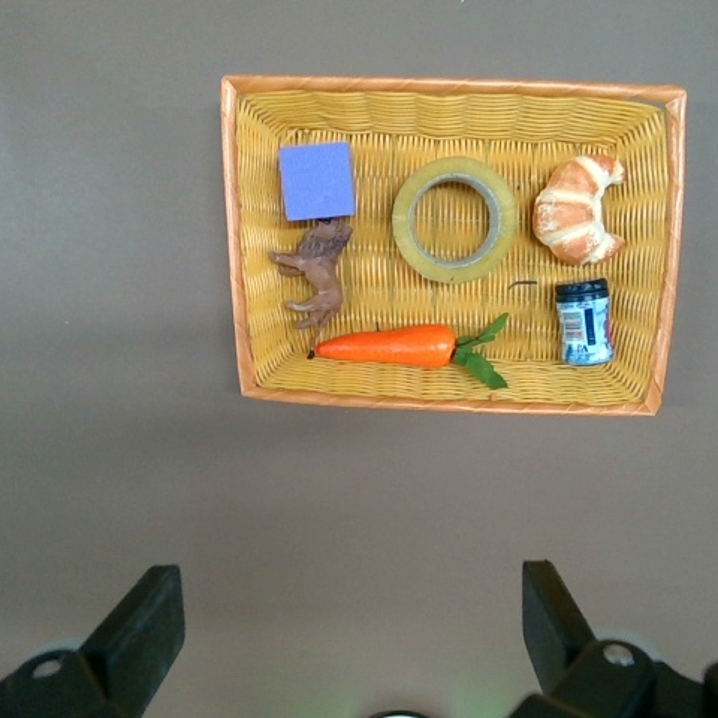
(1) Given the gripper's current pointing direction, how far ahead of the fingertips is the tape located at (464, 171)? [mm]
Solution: About 371 mm
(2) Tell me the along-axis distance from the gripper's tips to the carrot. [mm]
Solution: About 399 mm
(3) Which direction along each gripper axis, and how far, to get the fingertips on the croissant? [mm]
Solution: Right: 170 mm, up: 146 mm and forward: 371 mm
